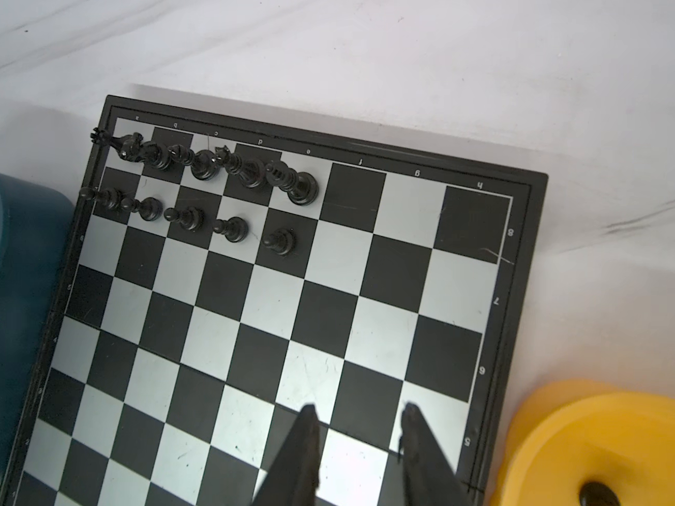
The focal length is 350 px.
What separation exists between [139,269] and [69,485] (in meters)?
0.15

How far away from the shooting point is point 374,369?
0.667ft

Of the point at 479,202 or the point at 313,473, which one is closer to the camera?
the point at 313,473

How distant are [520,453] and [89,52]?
41.7cm

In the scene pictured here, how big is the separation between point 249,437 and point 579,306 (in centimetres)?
20.7

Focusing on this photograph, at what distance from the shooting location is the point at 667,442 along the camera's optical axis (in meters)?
0.17

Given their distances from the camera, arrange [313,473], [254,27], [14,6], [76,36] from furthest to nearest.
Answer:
1. [14,6]
2. [76,36]
3. [254,27]
4. [313,473]

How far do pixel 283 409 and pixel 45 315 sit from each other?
7.89 inches

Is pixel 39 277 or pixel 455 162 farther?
pixel 39 277

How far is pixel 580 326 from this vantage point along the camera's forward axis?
0.19 m

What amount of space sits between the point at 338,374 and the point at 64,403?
0.21 m

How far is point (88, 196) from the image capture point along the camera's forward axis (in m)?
0.25

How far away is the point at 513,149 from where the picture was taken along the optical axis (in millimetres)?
204

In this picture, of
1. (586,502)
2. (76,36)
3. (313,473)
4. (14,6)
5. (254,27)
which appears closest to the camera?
(313,473)

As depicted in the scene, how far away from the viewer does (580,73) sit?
194 millimetres

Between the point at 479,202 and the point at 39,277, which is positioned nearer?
the point at 479,202

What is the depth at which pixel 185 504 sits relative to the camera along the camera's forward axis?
235mm

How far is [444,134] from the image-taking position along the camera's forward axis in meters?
0.22

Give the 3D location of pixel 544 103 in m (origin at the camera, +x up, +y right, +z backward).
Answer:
(0.086, 0.127, -0.199)

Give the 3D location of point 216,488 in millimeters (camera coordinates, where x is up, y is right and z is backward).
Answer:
(-135, -73, -229)

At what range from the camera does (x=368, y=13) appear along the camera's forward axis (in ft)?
0.77

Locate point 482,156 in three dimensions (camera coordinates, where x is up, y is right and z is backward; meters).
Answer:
(0.057, 0.091, -0.209)

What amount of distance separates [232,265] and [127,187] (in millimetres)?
106
